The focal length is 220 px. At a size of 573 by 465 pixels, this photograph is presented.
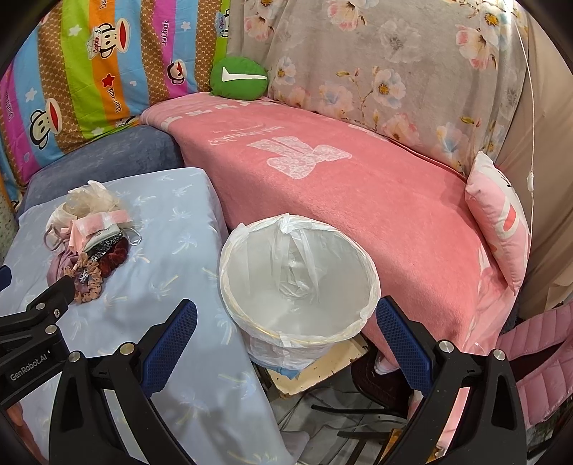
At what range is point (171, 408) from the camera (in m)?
0.17

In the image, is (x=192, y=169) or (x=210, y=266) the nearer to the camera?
(x=210, y=266)

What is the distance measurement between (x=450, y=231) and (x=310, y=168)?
0.38 m

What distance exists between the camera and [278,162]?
50.3 cm

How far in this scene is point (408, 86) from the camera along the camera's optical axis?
62.0 centimetres

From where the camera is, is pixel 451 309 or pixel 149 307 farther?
pixel 451 309

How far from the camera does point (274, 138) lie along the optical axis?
62.8 cm

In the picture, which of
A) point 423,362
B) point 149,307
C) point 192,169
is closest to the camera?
point 423,362

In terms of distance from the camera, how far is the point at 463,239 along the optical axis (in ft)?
1.35

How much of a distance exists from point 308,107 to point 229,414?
1248 millimetres

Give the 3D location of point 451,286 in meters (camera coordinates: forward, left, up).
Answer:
(0.316, -0.296, -0.083)

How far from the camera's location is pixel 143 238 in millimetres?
343

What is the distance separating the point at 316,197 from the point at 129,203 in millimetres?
412

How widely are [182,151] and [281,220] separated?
1.872 feet

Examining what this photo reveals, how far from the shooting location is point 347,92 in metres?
0.82

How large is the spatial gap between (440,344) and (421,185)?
0.63 metres

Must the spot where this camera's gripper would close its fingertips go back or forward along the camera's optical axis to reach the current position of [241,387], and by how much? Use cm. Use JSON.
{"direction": "forward", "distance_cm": 8.1}

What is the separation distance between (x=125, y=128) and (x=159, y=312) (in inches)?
42.89

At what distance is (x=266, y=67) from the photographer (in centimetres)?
101.0

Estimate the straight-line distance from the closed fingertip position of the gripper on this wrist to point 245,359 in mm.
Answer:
162

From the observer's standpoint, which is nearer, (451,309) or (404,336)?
(404,336)

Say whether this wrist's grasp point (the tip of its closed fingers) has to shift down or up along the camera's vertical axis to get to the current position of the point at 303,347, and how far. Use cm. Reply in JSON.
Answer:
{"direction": "down", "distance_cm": 9.3}

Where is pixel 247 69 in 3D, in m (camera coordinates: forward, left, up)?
(0.988, 0.236, 0.988)

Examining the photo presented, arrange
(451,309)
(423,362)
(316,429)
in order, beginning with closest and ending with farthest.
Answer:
(423,362) < (451,309) < (316,429)

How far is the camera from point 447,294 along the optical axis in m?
0.31

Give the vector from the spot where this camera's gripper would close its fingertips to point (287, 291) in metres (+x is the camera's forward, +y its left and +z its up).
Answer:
(0.406, 0.002, -0.089)

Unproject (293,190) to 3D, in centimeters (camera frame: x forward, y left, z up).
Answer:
(44.5, -1.2, 10.2)
